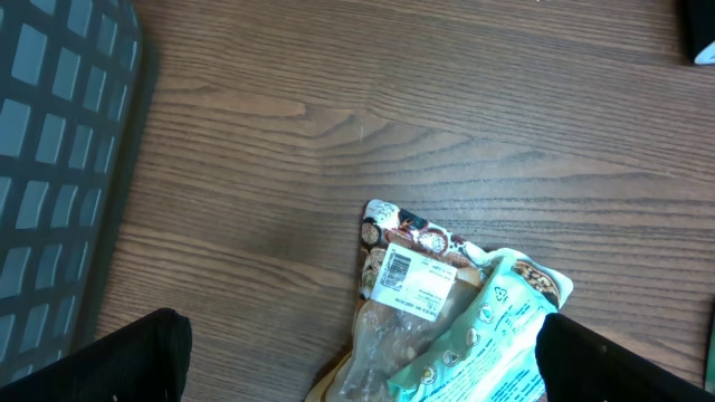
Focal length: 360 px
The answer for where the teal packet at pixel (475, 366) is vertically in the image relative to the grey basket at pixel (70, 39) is down.
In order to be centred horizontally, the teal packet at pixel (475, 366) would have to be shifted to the left.
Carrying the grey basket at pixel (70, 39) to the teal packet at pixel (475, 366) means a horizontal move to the right in the frame.
